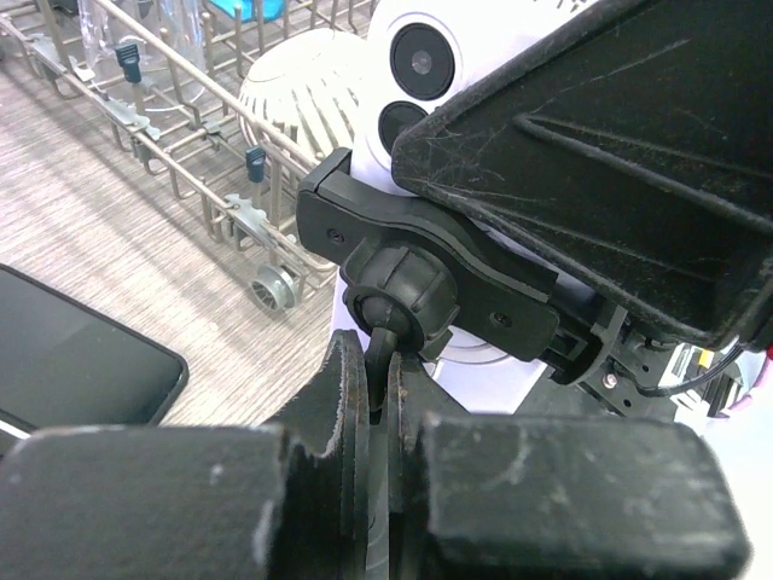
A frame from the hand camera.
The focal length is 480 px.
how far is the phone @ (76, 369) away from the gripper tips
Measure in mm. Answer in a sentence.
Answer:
Measured at the fingertips, my distance to the phone @ (76, 369) is 221 mm.
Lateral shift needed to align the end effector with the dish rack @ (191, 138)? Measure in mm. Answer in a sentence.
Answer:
In the left-right direction, the dish rack @ (191, 138) is displaced from the claw by 135 mm to the left.
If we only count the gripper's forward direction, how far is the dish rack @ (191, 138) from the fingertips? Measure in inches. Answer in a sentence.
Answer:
The approach-axis offset between the TCP and the dish rack @ (191, 138) is 8.7 in.
